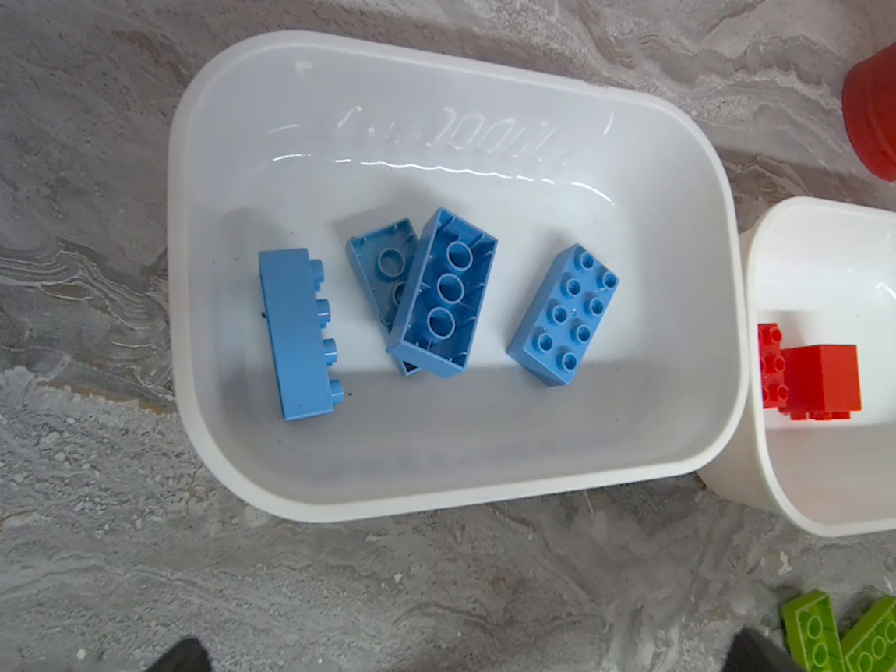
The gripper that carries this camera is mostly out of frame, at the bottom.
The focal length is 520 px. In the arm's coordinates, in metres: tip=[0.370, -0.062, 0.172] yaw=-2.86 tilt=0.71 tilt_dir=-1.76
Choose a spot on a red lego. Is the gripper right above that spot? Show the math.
Red lego: pixel (774, 366)
Spot straight below the gripper: (345, 530)
Offset right in the picture ≈ 0.243 m
Offset up in the picture ≈ 0.076 m
Picture right, in the arm's axes = (cos(yaw), sin(yaw)) = (cos(-2.86), sin(-2.86)) = (-0.961, -0.278)
Picture up, in the arm's axes = (-sin(yaw), cos(yaw)) = (0.278, -0.961)
Move = offset right * picture right + offset up * picture up = 0.243 * (-0.961, -0.278) + 0.076 * (0.278, -0.961) = (-0.212, -0.141) m
Target = tip + move = (0.370, -0.062) + (-0.212, -0.141) = (0.158, -0.203) m
Distance to move = sqrt((-0.212)^2 + (-0.141)^2) = 0.255 m
Lined up (within 0.02 m)? 0.255 >= 0.02, so no
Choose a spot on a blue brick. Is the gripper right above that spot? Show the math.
Blue brick: pixel (297, 312)
Spot straight below the gripper: (345, 530)
Offset right in the picture ≈ -0.027 m
Offset up in the picture ≈ 0.084 m
Picture right, in the arm's axes = (cos(yaw), sin(yaw)) = (cos(-2.86), sin(-2.86)) = (-0.961, -0.278)
Picture up, in the arm's axes = (-sin(yaw), cos(yaw)) = (0.278, -0.961)
Move = offset right * picture right + offset up * picture up = -0.027 * (-0.961, -0.278) + 0.084 * (0.278, -0.961) = (0.049, -0.073) m
Target = tip + move = (0.370, -0.062) + (0.049, -0.073) = (0.419, -0.135) m
Distance to move = sqrt(0.049^2 + (-0.073)^2) = 0.088 m
Lined up (within 0.02 m)? 0.088 >= 0.02, so no
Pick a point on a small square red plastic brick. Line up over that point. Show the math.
Small square red plastic brick: pixel (821, 370)
Spot straight below the gripper: (345, 530)
Offset right in the picture ≈ 0.269 m
Offset up in the picture ≈ 0.074 m
Picture right, in the arm's axes = (cos(yaw), sin(yaw)) = (cos(-2.86), sin(-2.86)) = (-0.961, -0.278)
Picture up, in the arm's axes = (-sin(yaw), cos(yaw)) = (0.278, -0.961)
Move = offset right * picture right + offset up * picture up = 0.269 * (-0.961, -0.278) + 0.074 * (0.278, -0.961) = (-0.238, -0.146) m
Target = tip + move = (0.370, -0.062) + (-0.238, -0.146) = (0.132, -0.208) m
Distance to move = sqrt((-0.238)^2 + (-0.146)^2) = 0.279 m
Lined up before the move (within 0.02 m)? 0.279 >= 0.02, so no
